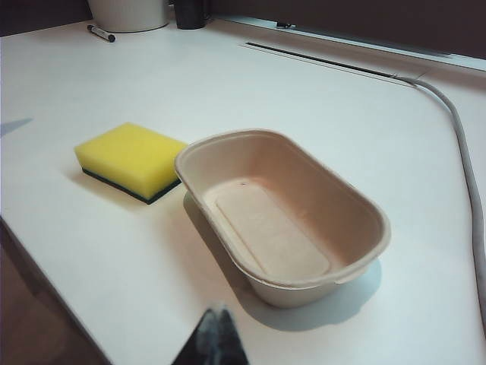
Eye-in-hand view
Estimate the distance from the fingertips to the box at (282, 215).
[A] 63.7 cm [B] 37.5 cm [C] 108.1 cm [D] 22.1 cm
D
From fingertips to the sponge at (130, 160), what's the distance?
[A] 42.5 cm [B] 66.5 cm [C] 27.2 cm
C
